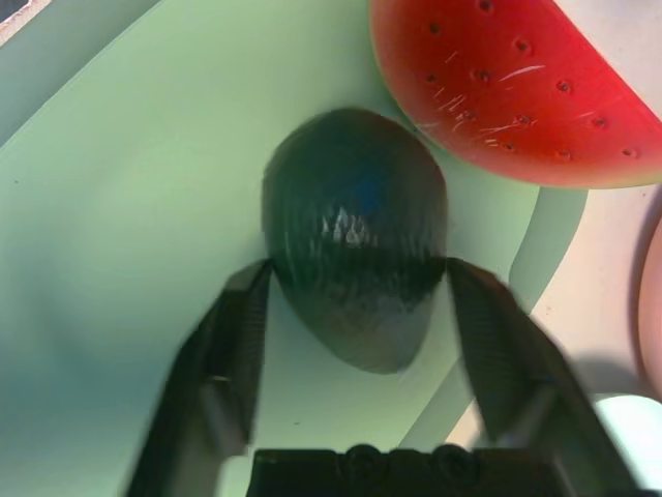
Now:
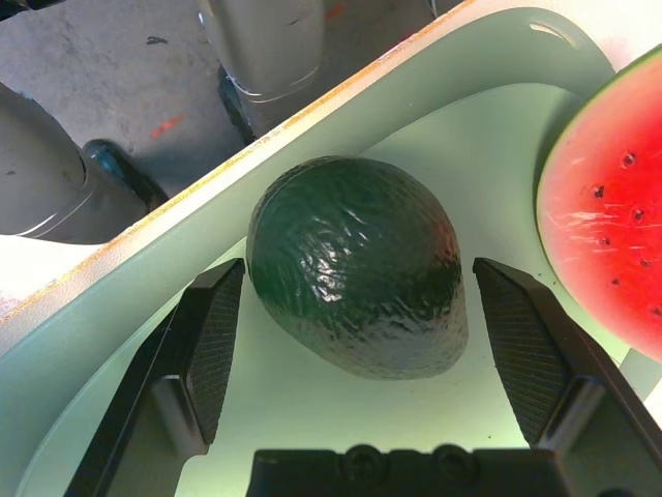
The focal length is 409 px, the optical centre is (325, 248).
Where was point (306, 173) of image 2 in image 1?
moved
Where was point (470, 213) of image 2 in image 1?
[325, 64]
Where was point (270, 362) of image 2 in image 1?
[125, 268]
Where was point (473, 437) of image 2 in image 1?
hidden
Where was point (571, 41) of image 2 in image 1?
out of view
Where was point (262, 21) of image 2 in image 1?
out of view
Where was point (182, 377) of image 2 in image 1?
on the gripper
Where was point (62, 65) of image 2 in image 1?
out of view
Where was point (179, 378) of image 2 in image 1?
on the gripper
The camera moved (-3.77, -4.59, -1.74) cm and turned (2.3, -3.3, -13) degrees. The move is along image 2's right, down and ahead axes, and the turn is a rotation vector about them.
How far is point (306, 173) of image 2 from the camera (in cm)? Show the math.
In image 1: it moved, so can't triangulate
Estimated depth ≈ 11.2 cm
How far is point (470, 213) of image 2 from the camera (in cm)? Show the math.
In image 1: (325, 64)
Lens distortion: small
Corrected for the turn = (325, 64) rotated by (-2.3, 3.3, 13) degrees = (387, 90)
Parallax in y = 90 − 213 = -123 px
Pixels from centre = 90 − 248 = -158 px
Depth = (focal length × move down − pixels from centre × move ahead) / parallax = (409 × (-4.59) − (-158) × (-1.74)) / (-123) = (-1877.31 − 274.92) / (-123) = -2152.23 / (-123) = 17.5 cm
